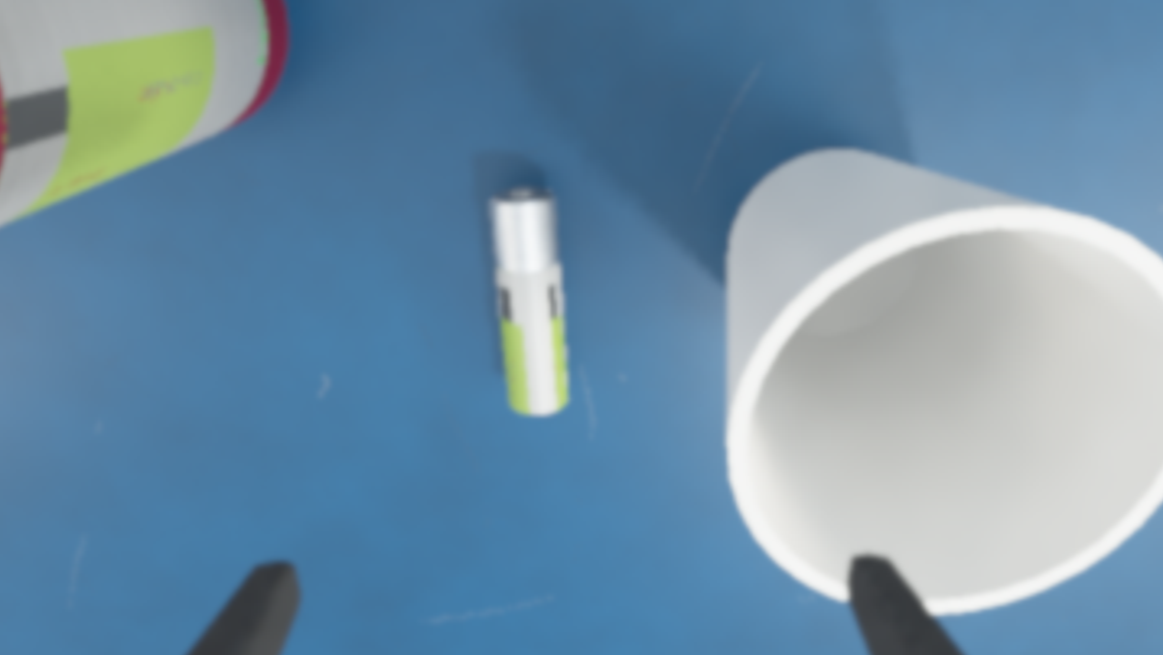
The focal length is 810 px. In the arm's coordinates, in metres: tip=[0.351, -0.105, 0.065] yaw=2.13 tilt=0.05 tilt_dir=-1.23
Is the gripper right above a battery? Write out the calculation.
Battery: pixel (529, 298)
Going straight down, the gripper lands at: (600, 249)
Gap right in the picture ≈ -0.019 m
Gap up in the picture ≈ -0.008 m
Picture right, in the arm's axes = (cos(yaw), sin(yaw)) = (cos(2.13), sin(2.13)) = (-0.531, 0.848)
Picture up, in the arm's axes = (-sin(yaw), cos(yaw)) = (-0.848, -0.531)
Move = gap right × picture right + gap up × picture up = -0.019 × (-0.531, 0.848) + (-0.008) × (-0.848, -0.531) = (0.017, -0.012) m
New position = tip + move = (0.351, -0.105) + (0.017, -0.012) = (0.368, -0.117) m
Distance to move = √(0.017² + (-0.012)²) = 0.021 m
Lined up (within 0.02 m)? 0.021 ≥ 0.02, so no
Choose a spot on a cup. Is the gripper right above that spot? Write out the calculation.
Cup: pixel (949, 379)
Going straight down, the gripper lands at: (600, 249)
Gap right in the picture ≈ 0.091 m
Gap up in the picture ≈ -0.018 m
Picture right, in the arm's axes = (cos(yaw), sin(yaw)) = (cos(2.13), sin(2.13)) = (-0.531, 0.848)
Picture up, in the arm's axes = (-sin(yaw), cos(yaw)) = (-0.848, -0.531)
Move = gap right × picture right + gap up × picture up = 0.091 × (-0.531, 0.848) + (-0.018) × (-0.848, -0.531) = (-0.033, 0.087) m
New position = tip + move = (0.351, -0.105) + (-0.033, 0.087) = (0.318, -0.018) m
Distance to move = √((-0.033)² + 0.087²) = 0.093 m
Lined up (within 0.02 m)? 0.093 ≥ 0.02, so no
